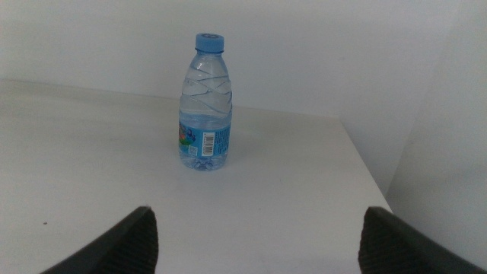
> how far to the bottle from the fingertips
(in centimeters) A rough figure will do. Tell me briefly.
31 cm.
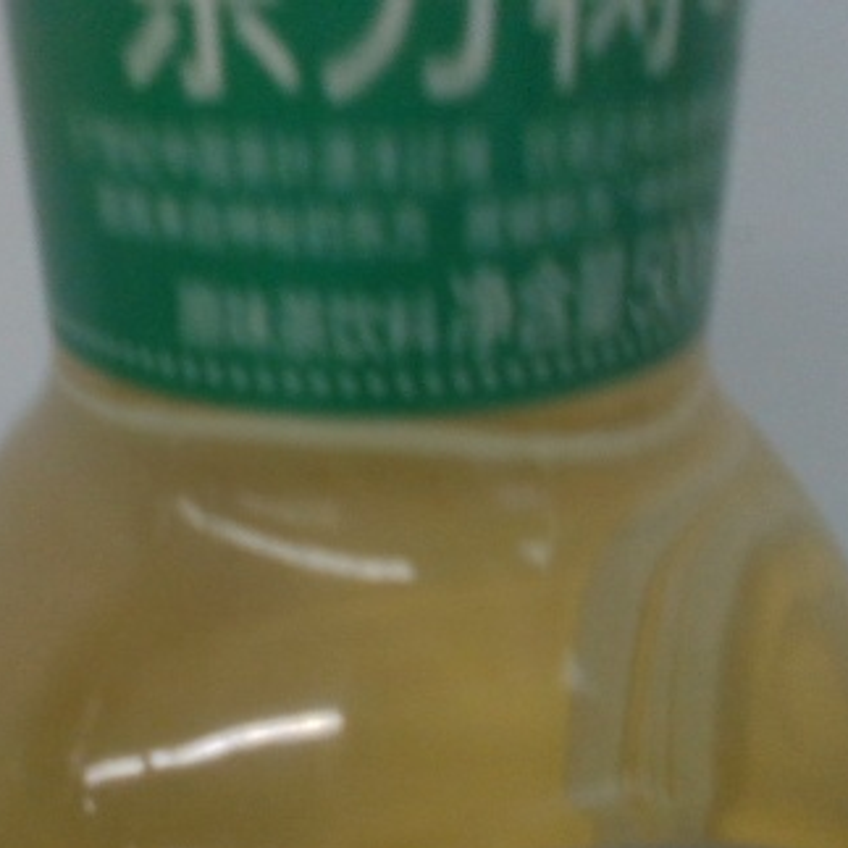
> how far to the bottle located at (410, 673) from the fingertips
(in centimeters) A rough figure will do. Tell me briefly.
12 cm.
